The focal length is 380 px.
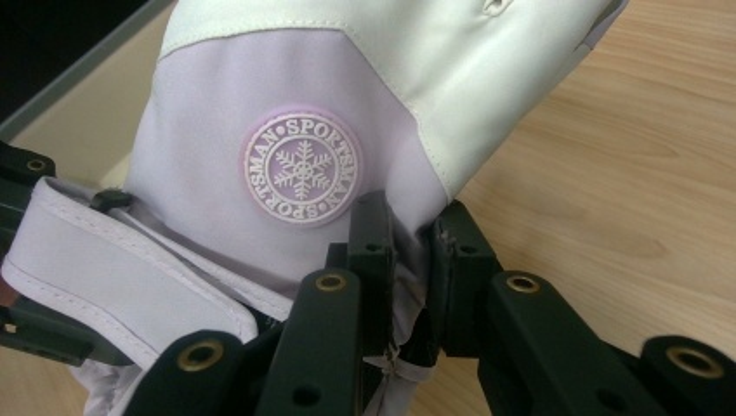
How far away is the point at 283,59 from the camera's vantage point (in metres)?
0.08

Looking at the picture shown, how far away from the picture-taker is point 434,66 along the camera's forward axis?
84 millimetres

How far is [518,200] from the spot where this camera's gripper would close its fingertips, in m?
0.15

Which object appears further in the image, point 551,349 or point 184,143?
point 184,143

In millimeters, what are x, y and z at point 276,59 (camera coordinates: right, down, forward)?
(-20, -32, 81)

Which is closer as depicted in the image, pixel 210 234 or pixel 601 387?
pixel 601 387

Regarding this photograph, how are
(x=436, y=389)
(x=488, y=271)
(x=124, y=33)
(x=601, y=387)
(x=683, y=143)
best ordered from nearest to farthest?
(x=601, y=387)
(x=488, y=271)
(x=436, y=389)
(x=683, y=143)
(x=124, y=33)

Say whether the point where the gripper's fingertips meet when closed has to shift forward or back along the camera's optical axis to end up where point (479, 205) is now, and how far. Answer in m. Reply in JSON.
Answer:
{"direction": "forward", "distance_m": 0.134}

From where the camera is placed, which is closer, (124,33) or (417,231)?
(417,231)

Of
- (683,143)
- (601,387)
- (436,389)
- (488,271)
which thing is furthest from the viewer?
(683,143)

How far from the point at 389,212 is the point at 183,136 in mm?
52

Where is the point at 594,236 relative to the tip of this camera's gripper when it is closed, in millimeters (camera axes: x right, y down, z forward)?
(122, 10, 104)

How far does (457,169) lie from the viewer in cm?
9.0

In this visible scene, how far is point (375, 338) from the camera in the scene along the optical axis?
0.265 feet

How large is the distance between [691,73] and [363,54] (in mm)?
277

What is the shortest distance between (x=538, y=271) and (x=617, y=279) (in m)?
0.04

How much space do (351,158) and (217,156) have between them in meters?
0.03

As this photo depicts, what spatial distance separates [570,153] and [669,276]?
9.1cm

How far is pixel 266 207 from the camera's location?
0.300 feet

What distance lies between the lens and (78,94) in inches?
13.09

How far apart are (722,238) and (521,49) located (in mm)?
200

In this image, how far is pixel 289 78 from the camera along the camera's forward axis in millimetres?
83

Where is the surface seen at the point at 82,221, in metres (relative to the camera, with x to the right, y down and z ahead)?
(-0.079, 0.004, 0.104)

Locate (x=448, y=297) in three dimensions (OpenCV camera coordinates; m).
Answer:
(0.017, 0.019, 0.080)

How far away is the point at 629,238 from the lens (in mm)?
210

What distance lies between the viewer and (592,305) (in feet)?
0.65

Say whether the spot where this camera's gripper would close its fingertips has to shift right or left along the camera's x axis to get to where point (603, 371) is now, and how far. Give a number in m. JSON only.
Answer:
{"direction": "right", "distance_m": 0.022}
